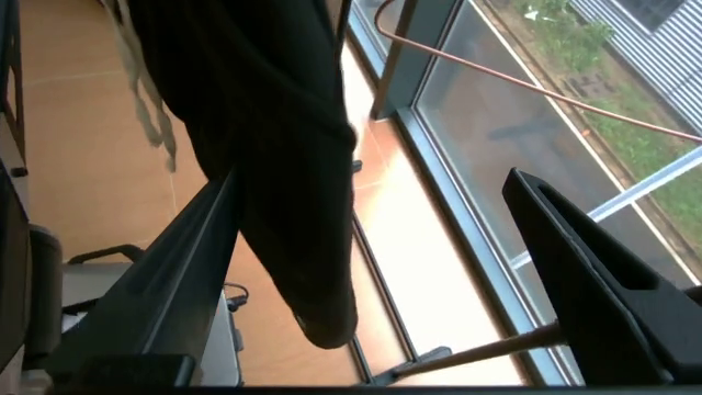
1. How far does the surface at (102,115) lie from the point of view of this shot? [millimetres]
1361
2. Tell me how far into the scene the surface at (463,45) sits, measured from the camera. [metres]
1.361
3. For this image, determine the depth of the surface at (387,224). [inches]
53.8
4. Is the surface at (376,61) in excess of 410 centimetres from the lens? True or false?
False.
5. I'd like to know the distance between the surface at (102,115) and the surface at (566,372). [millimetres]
1917
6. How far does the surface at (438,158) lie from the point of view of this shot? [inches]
61.1
